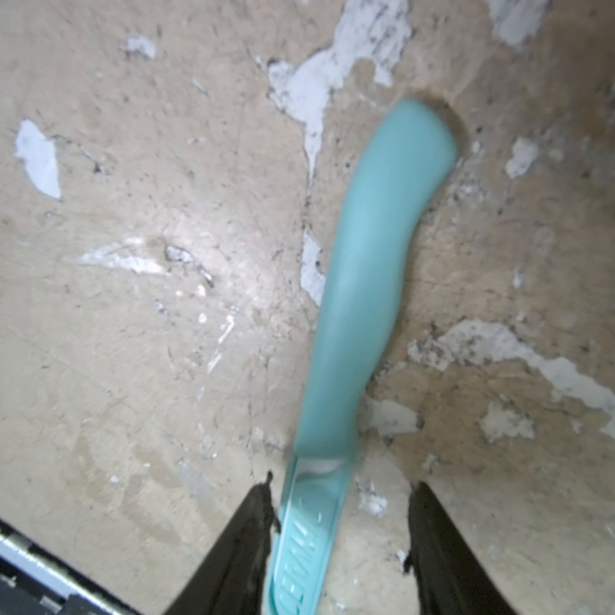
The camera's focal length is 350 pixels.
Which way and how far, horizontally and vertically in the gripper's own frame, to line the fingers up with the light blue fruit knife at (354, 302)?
Right by 4mm / up by 51mm.
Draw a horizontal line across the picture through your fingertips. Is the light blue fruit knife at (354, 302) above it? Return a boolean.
True.
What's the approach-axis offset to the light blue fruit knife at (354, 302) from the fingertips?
Approximately 14mm.
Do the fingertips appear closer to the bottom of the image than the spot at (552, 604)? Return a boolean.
False.
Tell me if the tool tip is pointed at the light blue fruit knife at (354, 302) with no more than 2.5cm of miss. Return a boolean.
False
